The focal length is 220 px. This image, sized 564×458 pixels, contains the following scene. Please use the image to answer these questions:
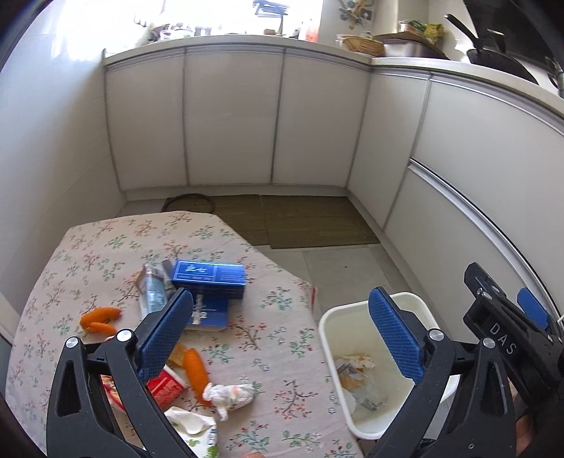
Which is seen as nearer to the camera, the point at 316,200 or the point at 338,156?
the point at 338,156

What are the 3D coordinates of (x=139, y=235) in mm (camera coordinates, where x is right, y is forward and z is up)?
(-304, 391, -11)

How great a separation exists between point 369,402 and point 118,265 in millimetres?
609

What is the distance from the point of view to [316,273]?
2.386 ft

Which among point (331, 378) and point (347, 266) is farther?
point (347, 266)

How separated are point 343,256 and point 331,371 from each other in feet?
1.969

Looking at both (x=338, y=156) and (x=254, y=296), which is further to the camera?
(x=338, y=156)

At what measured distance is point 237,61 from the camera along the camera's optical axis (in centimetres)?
64.8

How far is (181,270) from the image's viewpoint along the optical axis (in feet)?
0.936

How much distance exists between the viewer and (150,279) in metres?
0.265

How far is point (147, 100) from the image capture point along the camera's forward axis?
25.95 inches

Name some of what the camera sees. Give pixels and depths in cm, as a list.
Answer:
- desk (275, 338): 27.6 cm

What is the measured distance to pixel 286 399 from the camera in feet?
0.679

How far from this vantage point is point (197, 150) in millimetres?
857

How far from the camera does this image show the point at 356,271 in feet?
2.459

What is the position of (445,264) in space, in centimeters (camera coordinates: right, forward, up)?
(46.8, 49.4, -9.7)

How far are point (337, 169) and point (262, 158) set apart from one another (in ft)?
1.234

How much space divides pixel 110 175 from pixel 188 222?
727mm
